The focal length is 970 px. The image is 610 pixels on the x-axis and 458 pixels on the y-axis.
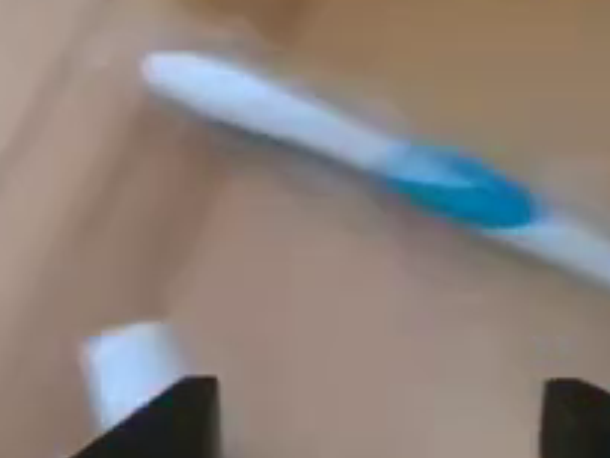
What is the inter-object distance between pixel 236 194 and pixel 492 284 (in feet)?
0.185

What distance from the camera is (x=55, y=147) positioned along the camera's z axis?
0.701ft

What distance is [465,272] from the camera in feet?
0.633

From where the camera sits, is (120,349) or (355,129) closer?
(120,349)

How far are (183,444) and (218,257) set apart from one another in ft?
0.365

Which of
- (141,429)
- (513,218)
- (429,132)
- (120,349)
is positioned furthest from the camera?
(429,132)

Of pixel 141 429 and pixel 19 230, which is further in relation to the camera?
pixel 19 230

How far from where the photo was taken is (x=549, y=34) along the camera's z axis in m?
0.220

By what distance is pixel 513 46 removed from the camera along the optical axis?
219mm

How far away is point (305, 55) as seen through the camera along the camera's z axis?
221 millimetres

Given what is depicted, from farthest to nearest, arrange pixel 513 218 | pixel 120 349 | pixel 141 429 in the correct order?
pixel 513 218
pixel 120 349
pixel 141 429

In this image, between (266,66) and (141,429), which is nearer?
(141,429)

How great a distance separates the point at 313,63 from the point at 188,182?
0.041 meters

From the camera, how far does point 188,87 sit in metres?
0.210

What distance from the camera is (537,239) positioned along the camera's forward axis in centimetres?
18.9

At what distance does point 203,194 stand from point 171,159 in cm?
1.2

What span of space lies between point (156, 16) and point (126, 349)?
9.4 centimetres

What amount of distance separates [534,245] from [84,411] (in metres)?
0.093

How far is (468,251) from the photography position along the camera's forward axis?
0.640 feet

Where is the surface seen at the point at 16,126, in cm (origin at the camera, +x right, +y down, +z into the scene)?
(-6.5, -2.3, 21.7)

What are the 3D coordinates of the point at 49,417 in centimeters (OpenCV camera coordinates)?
(-4.9, 3.6, 18.4)

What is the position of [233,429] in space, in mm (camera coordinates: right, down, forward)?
(-13, 38, 181)

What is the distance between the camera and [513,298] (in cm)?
19.0
